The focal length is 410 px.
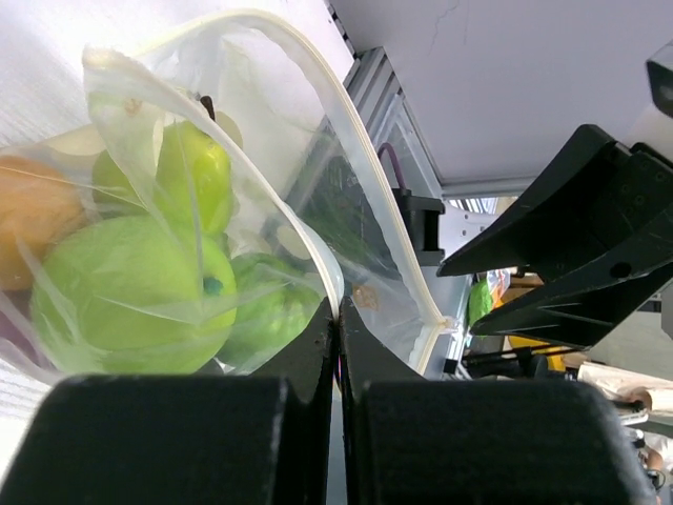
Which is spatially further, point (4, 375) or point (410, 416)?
point (4, 375)

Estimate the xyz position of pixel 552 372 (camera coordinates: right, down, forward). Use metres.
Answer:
(1.348, 0.743, 2.587)

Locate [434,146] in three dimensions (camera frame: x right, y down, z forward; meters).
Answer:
(0.167, -0.192, 0.723)

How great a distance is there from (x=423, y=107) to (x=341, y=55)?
191mm

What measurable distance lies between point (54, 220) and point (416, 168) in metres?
0.565

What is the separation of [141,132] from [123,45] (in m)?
0.132

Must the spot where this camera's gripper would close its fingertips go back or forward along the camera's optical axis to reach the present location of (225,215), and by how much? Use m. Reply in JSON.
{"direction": "forward", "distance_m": 0.075}

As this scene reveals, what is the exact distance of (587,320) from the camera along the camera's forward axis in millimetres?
234

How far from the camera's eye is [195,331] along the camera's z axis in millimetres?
211

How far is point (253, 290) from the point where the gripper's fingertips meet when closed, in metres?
0.081

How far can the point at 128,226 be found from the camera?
0.219 meters

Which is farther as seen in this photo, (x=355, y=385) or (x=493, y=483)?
(x=355, y=385)

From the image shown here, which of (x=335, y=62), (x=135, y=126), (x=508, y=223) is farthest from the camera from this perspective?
(x=335, y=62)

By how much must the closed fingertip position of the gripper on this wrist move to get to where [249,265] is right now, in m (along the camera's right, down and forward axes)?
(-0.047, -0.012, 0.071)

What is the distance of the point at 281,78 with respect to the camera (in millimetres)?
441

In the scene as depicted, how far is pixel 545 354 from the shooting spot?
2.671 meters

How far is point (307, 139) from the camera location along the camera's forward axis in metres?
0.474

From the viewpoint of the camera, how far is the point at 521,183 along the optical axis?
2.309ft

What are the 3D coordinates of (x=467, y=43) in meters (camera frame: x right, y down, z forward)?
(0.172, -0.286, 0.550)

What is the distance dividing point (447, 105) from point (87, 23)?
19.90 inches

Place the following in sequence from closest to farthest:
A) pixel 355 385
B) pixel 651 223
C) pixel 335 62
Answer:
1. pixel 355 385
2. pixel 651 223
3. pixel 335 62

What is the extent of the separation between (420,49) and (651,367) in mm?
3950

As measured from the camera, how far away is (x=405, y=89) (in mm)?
649

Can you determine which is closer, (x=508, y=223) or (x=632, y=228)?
(x=632, y=228)

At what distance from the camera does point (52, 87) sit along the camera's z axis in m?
0.270

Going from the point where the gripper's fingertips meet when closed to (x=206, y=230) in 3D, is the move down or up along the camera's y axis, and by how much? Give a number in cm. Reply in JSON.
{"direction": "up", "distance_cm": 3.1}

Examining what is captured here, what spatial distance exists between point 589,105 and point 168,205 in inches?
22.92
